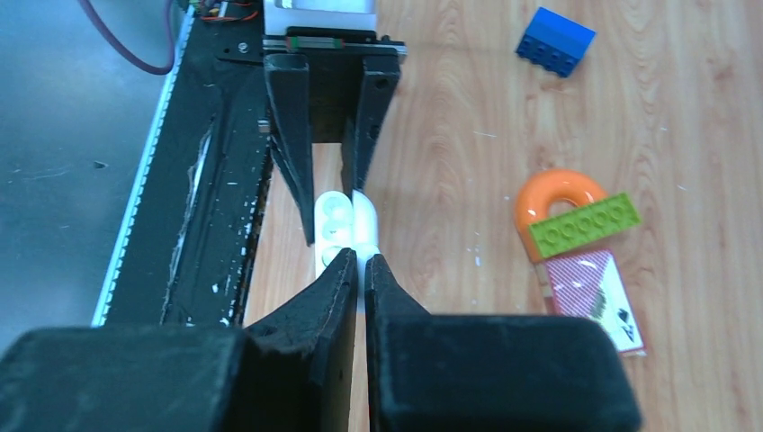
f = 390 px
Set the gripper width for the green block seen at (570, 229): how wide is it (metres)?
0.032 m, roughly.
